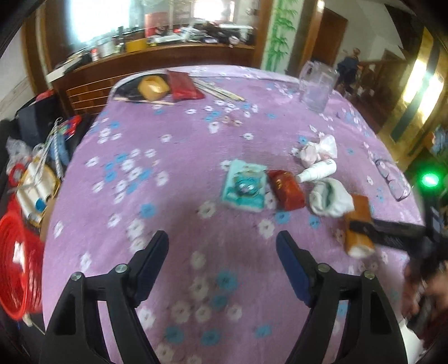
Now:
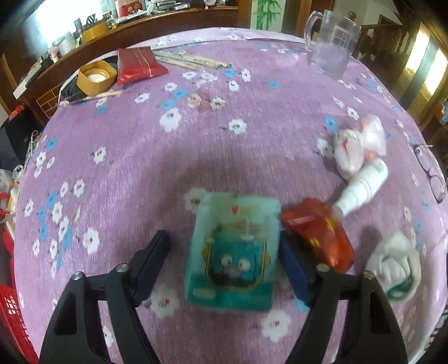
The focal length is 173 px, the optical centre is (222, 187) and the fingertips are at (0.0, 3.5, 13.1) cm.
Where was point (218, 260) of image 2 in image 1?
[238, 185]
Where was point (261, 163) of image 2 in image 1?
[259, 154]
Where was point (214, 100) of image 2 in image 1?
[236, 121]
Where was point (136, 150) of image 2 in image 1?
[193, 139]
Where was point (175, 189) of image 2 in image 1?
[216, 160]
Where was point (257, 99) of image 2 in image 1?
[260, 123]
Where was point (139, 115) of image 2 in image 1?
[191, 121]
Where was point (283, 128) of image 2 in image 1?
[273, 140]
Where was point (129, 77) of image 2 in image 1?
[180, 95]
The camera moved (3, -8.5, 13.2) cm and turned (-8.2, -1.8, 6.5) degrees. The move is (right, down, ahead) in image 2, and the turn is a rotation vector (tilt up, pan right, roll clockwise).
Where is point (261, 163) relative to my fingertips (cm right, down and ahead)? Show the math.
Match in image 1: (259, 154)
Lens distortion: small
With the camera's turn undone = (259, 154) rotated by (8.2, 1.8, -6.5) degrees = (261, 123)
Disparity in y = 123 - 163 = -40 px
Pixels from centre = 123 - 187 = -64 px
Depth = (focal length · move down - pixels from centre · move ahead) / disparity = (173 · (-8.5) - (-64) · 13.2) / (-40) = (-1470.5 - (-844.8)) / (-40) = -625.7 / (-40) = 15.6 cm
Right of the camera = (x - centre x) · depth / focal length = (261 - 222) · 15.6 / 173 = 3.5 cm
Down from the camera = (y - centre y) · depth / focal length = (163 - 187) · 15.6 / 173 = -2.2 cm
Offset = (right, down, depth) - fingertips = (3.5, -2.2, 15.6) - (0.0, 3.5, 13.1) = (3.5, -5.7, 2.5) cm
Would closing now pinch that exact spot? no
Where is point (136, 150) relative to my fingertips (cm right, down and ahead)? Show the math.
Match in image 1: (193, 139)
Lens distortion: too large to triangulate
Depth by eye ≈ 15.6 cm
Right of the camera ≈ -8.7 cm
Down from the camera ≈ -3.7 cm
Offset = (right, down, depth) - fingertips = (-8.7, -3.7, 15.6) - (0.0, 3.5, 13.1) = (-8.7, -7.2, 2.5) cm
Would closing now pinch that exact spot? no
